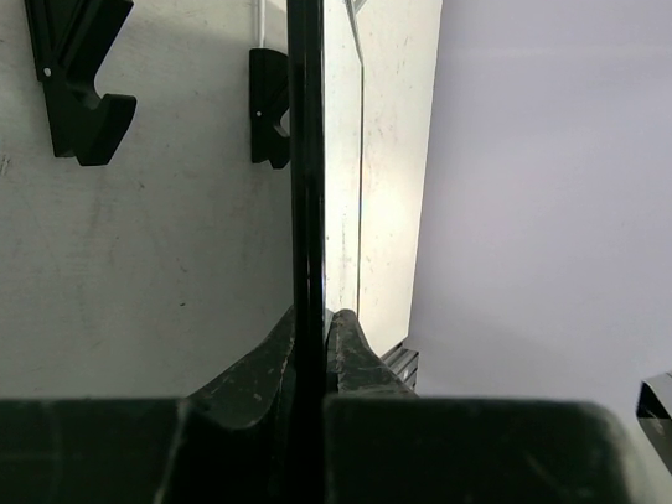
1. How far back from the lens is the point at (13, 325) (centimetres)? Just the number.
18.7
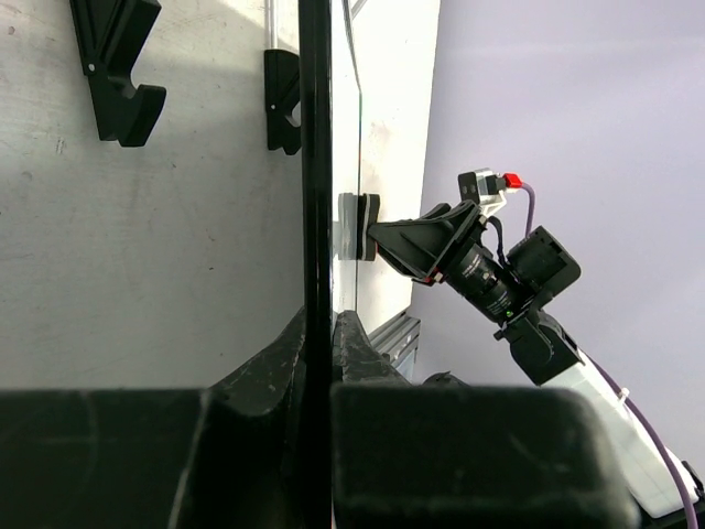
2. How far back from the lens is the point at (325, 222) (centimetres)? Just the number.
8.6
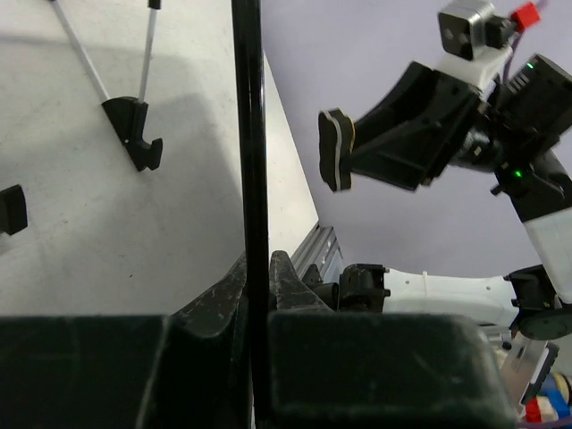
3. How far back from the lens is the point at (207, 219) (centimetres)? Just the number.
43.7
